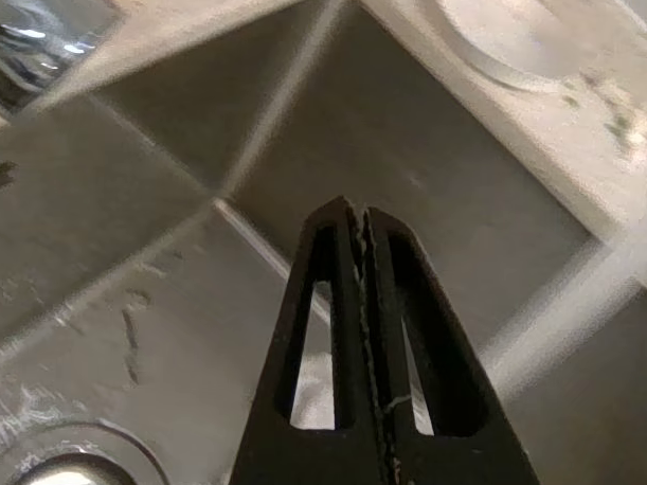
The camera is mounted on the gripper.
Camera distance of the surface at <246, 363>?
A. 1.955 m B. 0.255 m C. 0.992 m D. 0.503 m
D.
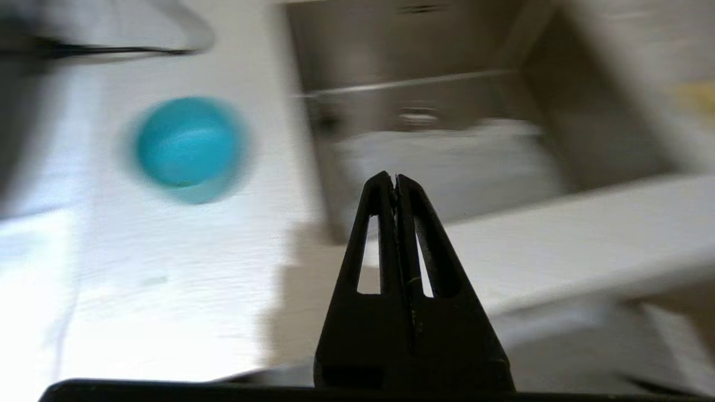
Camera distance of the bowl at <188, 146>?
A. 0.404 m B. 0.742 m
A.
